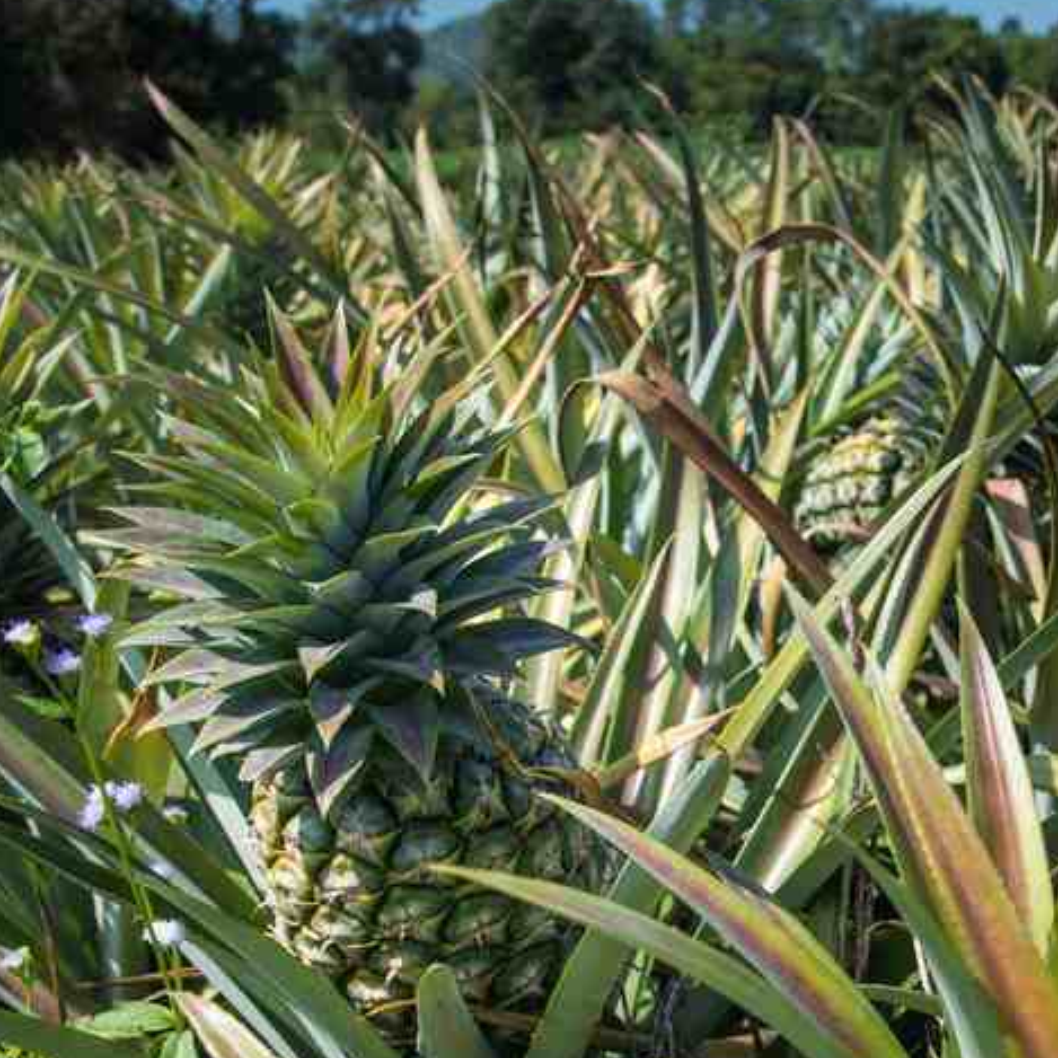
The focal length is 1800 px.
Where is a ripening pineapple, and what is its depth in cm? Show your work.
Pixel: (364, 666)
Edges: (274, 314), (474, 991)
Size in pixels = sqrt((474 - 274)**2 + (991 - 314)**2) = 706 px
Real size ~ 28.0 cm
Depth = focal length * real size / size in pixels = 1800 * 28.0 / 706 = 71.4 cm
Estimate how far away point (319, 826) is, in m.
0.721
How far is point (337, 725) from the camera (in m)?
0.669
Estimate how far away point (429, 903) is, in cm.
73.4
